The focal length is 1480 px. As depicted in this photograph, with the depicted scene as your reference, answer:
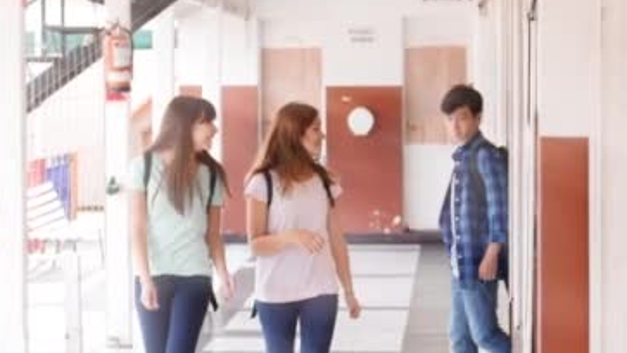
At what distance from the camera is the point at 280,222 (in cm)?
586

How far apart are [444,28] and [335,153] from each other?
172cm

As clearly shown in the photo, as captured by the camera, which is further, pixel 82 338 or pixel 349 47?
pixel 349 47

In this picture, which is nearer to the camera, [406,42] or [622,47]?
[622,47]

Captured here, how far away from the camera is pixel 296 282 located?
5769 mm

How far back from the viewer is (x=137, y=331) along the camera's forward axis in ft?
32.3

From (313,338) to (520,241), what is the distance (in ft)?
3.05

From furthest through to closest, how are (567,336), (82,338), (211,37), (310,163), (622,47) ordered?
(211,37) > (82,338) > (310,163) > (567,336) > (622,47)

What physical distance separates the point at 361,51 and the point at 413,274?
10.4 ft

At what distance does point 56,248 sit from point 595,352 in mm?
9820

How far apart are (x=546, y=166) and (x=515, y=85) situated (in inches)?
103

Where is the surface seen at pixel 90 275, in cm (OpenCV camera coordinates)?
(-195, 87, 1307)

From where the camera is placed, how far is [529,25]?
503cm

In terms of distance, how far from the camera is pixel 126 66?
30.5 feet

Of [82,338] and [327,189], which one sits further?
[82,338]

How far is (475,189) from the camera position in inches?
252

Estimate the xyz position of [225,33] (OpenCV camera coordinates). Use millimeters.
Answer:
(-916, -1485, 15539)

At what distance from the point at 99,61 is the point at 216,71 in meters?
3.17

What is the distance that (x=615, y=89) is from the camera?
106 inches

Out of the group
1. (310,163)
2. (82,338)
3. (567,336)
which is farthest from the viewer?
(82,338)

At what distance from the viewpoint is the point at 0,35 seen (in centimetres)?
706

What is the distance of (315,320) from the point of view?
18.9 ft

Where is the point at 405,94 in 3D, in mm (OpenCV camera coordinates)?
(956, -857, 15432)
